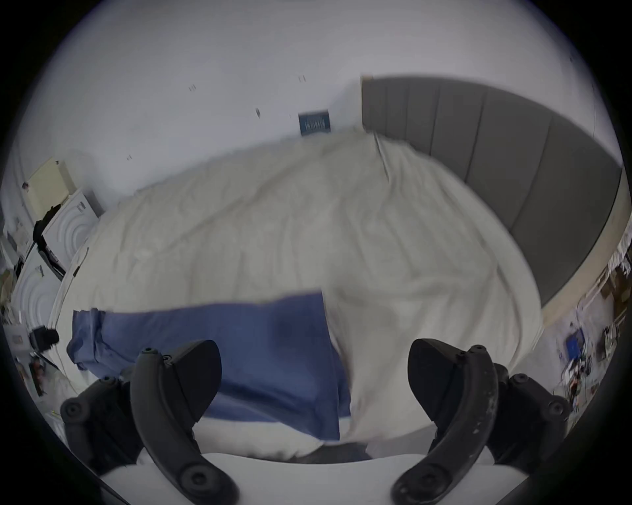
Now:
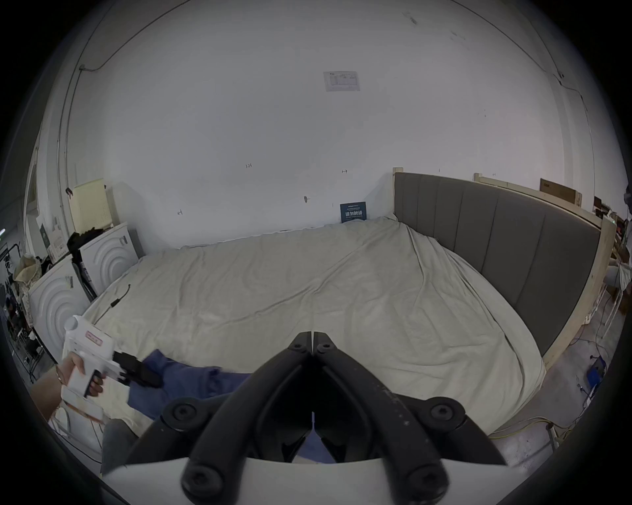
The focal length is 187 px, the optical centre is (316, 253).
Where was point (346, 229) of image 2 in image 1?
[304, 140]
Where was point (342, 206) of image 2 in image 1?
[300, 117]
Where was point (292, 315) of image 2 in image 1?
[219, 233]
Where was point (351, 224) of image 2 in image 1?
[311, 136]
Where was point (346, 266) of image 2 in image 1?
[292, 173]
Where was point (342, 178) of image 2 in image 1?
[299, 87]
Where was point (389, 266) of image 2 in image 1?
[346, 170]
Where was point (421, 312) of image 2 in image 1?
[383, 222]
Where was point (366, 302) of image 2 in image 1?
[310, 209]
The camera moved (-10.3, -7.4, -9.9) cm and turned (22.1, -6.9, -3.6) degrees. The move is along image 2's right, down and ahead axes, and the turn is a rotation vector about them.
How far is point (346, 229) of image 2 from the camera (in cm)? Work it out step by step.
Same point in image 1: (304, 140)
Lens distortion: too large to triangulate
Depth ≈ 105.9 cm
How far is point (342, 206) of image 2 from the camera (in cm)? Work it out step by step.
Same point in image 1: (300, 117)
Lens distortion: too large to triangulate
Depth ≈ 122.0 cm
